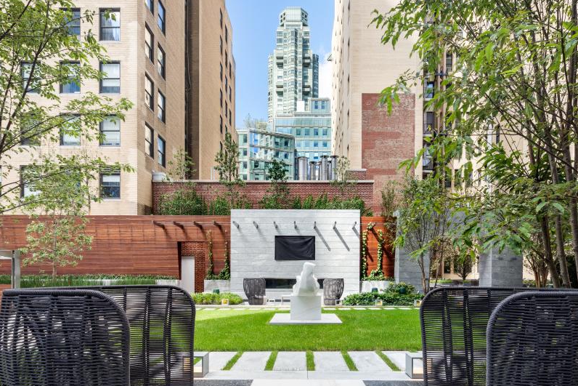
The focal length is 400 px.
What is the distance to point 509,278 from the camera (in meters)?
11.7

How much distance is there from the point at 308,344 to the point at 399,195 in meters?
16.6

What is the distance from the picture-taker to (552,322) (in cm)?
224

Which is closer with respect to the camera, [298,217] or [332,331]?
[332,331]

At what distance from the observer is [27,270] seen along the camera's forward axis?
18.6 meters

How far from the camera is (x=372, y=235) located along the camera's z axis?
19.0 meters

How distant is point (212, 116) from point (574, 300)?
35.3m

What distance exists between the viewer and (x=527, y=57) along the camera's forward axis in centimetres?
333

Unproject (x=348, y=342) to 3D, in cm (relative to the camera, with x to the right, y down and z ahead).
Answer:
(110, 278, 736)

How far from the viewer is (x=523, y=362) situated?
2235mm

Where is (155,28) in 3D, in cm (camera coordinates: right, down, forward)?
(-730, -899, 2249)

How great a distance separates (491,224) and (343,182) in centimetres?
1781

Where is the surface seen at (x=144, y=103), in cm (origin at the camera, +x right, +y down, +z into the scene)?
(-734, -452, 2073)

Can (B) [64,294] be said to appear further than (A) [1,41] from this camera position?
No

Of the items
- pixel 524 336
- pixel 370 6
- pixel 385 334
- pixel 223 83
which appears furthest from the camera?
pixel 223 83

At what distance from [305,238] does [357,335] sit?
1043 centimetres

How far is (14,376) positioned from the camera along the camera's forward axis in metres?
2.44

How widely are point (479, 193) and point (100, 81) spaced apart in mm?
20215

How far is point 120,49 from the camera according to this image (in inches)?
793

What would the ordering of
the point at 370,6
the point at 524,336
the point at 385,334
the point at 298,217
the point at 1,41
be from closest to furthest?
1. the point at 524,336
2. the point at 1,41
3. the point at 385,334
4. the point at 298,217
5. the point at 370,6

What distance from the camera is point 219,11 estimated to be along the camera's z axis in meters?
38.6

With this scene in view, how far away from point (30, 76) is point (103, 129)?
1662cm

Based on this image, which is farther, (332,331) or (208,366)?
(332,331)
